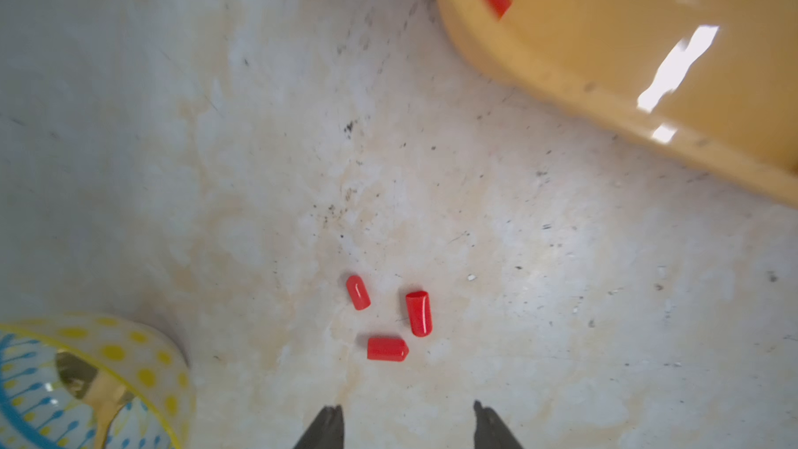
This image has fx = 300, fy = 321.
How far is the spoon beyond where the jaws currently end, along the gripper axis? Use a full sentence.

For the fingertips to be even with the spoon, the arm must advance 0.044 m.

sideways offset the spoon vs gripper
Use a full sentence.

The lateral move that lines the hand up with the spoon is 0.158 m to the left.

